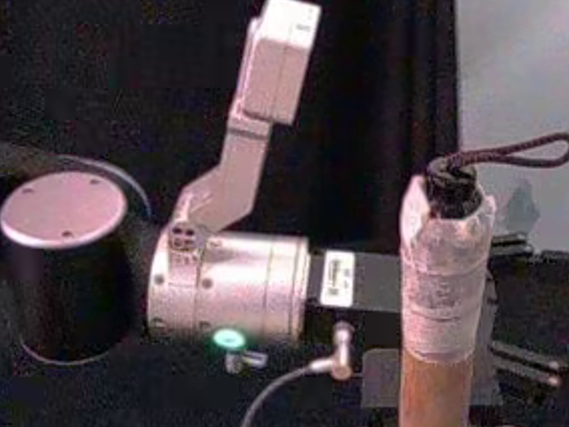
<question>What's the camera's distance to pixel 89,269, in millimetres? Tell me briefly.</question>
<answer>388 millimeters or so.</answer>
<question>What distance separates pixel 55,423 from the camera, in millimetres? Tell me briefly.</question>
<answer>Close to 555 millimeters.</answer>
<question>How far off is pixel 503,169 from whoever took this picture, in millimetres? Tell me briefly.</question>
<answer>It's 889 millimeters away.</answer>
